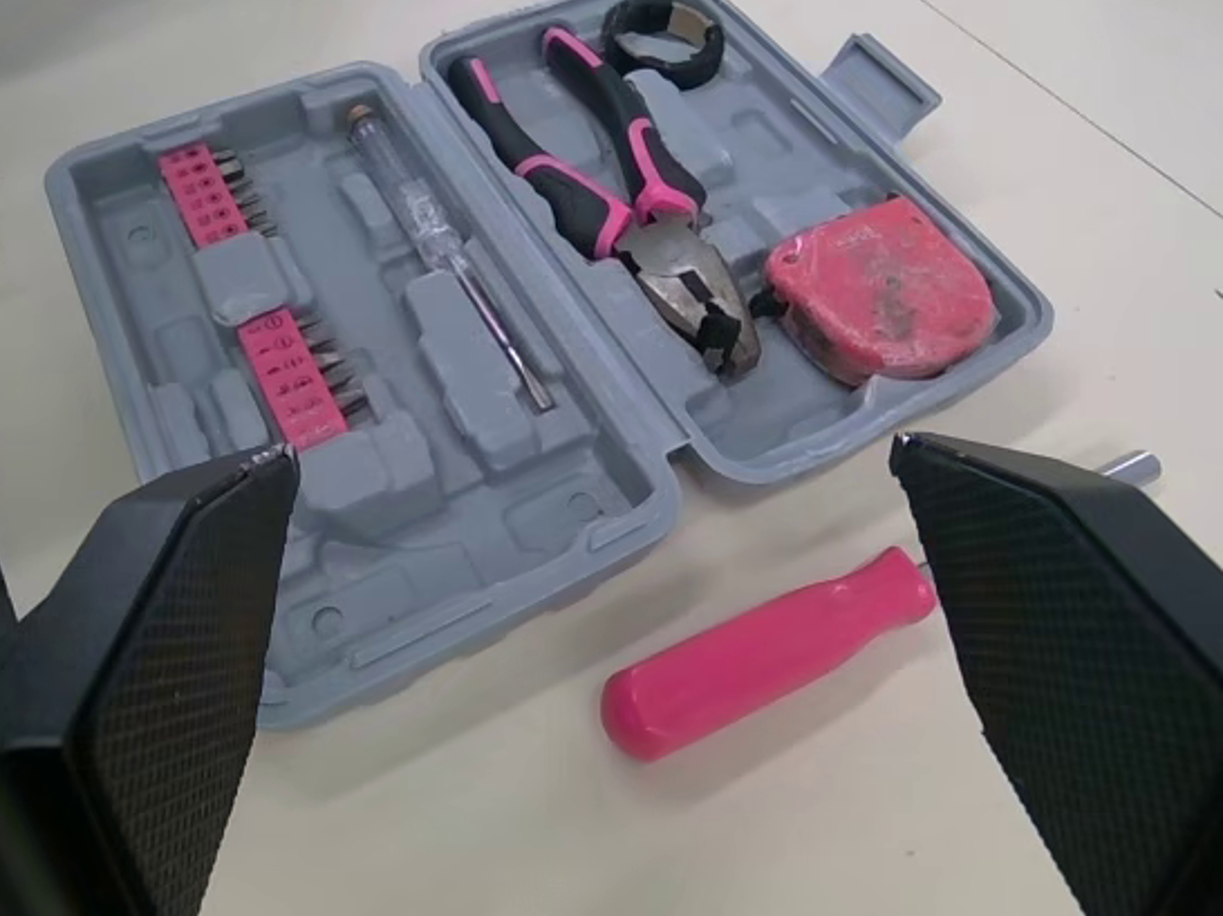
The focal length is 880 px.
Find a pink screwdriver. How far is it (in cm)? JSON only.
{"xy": [673, 697], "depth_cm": 18.9}
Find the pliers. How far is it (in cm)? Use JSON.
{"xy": [652, 238], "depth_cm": 26.6}
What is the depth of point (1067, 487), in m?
0.075
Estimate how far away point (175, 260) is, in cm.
26.6
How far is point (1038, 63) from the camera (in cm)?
35.1
